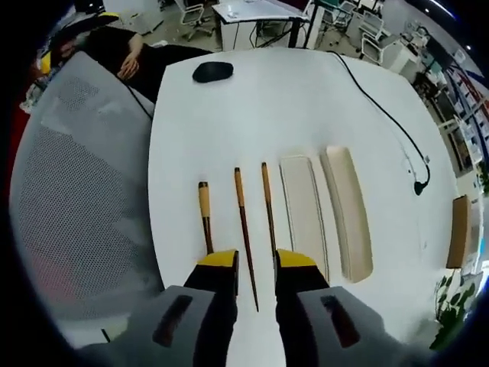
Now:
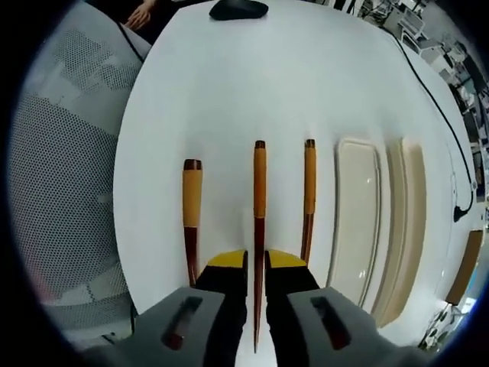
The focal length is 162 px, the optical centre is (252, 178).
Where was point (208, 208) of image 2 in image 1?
[214, 207]
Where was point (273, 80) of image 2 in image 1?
[240, 131]
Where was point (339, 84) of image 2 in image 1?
[282, 123]
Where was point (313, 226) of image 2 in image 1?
[273, 209]
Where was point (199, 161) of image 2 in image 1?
[206, 182]
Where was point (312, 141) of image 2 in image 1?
[265, 163]
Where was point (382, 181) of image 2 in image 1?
[317, 178]
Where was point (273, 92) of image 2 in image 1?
[241, 139]
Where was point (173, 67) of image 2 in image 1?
[177, 126]
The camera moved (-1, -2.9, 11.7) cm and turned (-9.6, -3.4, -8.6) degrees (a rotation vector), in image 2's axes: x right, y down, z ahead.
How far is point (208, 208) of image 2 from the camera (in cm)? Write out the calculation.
Same point in image 1: (214, 207)
Lens distortion: small
Without the rotation = (214, 207) rotated by (9.6, 3.4, 8.6) degrees = (223, 174)
Parallax in y = 174 − 208 = -34 px
Pixels from centre = 174 − 178 = -4 px
Depth = (focal length × move down − pixels from centre × move ahead) / parallax = (162 × (-2.9) − (-4) × 11.7) / (-34) = (-469.8 − (-46.8)) / (-34) = -423 / (-34) = 12.4 cm
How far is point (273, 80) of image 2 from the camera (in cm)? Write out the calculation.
Same point in image 1: (240, 131)
Lens distortion: too large to triangulate
Depth ≈ 14.5 cm
